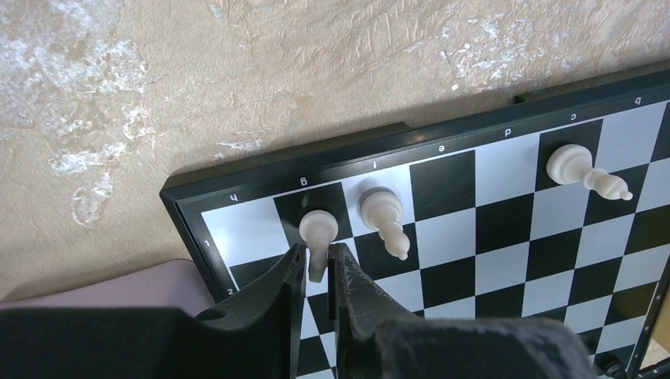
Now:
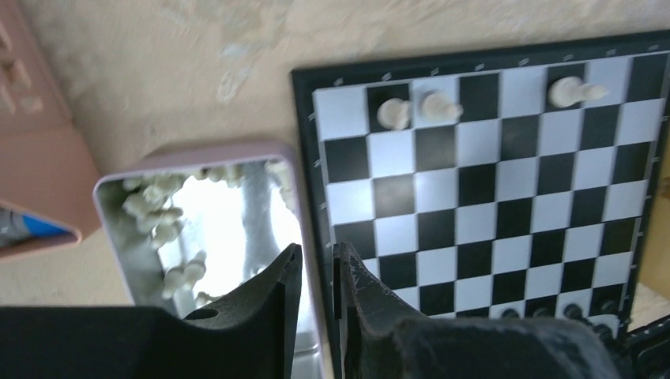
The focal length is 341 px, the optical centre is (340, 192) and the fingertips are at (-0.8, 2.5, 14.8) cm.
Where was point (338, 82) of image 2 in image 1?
[232, 197]
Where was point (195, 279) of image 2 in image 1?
out of view
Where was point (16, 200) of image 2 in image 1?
out of view
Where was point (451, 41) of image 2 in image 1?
[399, 105]
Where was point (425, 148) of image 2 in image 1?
[374, 255]
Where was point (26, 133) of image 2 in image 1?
out of view
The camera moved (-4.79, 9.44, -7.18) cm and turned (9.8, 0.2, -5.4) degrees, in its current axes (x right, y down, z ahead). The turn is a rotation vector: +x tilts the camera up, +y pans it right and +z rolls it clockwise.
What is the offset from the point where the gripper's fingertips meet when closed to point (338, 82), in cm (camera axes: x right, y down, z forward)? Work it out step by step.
Same point in image 1: (232, 197)
Lens distortion: small
Corrected for the turn = (232, 197) rotated by (-9.8, -0.2, 5.4) degrees = (226, 245)
Shift in y = 245 - 82 = 163 px
Pixels from centre = 245 - 192 = 53 px
Depth = (focal length * move down - pixels from centre * move ahead) / shift = (341 * 9.44 - 53 * (-7.18)) / 163 = (3219.04 - (-380.54)) / 163 = 3599.58 / 163 = 22.1 cm
Right of the camera = (x - centre x) * depth / focal length = (338 - 340) * 22.1 / 341 = -0.1 cm
Down from the camera = (y - centre y) * depth / focal length = (82 - 192) * 22.1 / 341 = -7.1 cm
Offset = (right, down, depth) - fingertips = (-0.1, -7.1, 22.1) - (-0.8, 2.5, 14.8) = (0.7, -9.6, 7.3) cm
Between the fingers? no
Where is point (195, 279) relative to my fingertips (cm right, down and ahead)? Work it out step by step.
Same point in image 1: out of view, so can't triangulate
Depth by eye ≈ 26.5 cm
Right of the camera = (x - centre x) * depth / focal length = (195 - 340) * 26.5 / 341 = -11.3 cm
Down from the camera = (y - centre y) * depth / focal length = (279 - 192) * 26.5 / 341 = 6.8 cm
Offset = (right, down, depth) - fingertips = (-11.3, 6.8, 26.5) - (-0.8, 2.5, 14.8) = (-10.5, 4.3, 11.7) cm
Between the fingers? no
